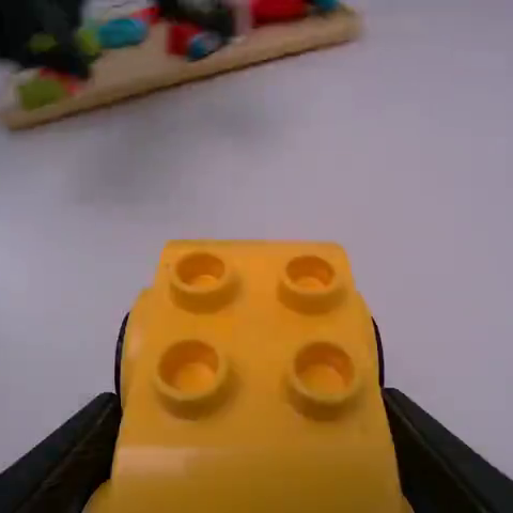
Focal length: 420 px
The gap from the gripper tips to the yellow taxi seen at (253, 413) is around 3.1cm.
